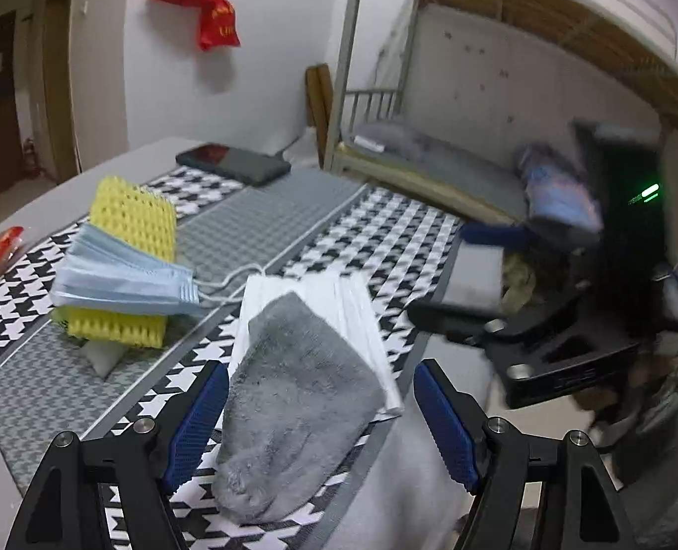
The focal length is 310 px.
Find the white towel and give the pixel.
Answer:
[343, 298]

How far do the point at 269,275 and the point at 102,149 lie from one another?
62.28 inches

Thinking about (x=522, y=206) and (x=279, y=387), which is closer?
(x=279, y=387)

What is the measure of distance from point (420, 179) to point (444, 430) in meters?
1.30

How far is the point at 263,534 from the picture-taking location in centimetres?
9.9

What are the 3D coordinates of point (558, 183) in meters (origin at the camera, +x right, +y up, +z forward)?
(0.956, 0.401, 1.035)

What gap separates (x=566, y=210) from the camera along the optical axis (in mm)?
895

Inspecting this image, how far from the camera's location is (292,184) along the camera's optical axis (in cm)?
36.2

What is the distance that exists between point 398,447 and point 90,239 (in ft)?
0.67

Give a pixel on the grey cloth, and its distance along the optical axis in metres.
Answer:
(297,408), 0.131 metres

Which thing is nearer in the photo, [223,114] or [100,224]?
[100,224]

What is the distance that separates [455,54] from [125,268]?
2.22 metres

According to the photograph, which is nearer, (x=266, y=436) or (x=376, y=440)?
(x=266, y=436)

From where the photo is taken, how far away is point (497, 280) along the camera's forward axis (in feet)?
0.92

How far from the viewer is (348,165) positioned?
1352 millimetres

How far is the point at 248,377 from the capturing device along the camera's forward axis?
0.430 ft

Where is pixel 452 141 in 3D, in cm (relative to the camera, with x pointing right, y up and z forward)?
(80.1, 93.6, 189.5)

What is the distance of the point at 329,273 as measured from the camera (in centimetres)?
24.5

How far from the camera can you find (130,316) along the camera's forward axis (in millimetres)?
146
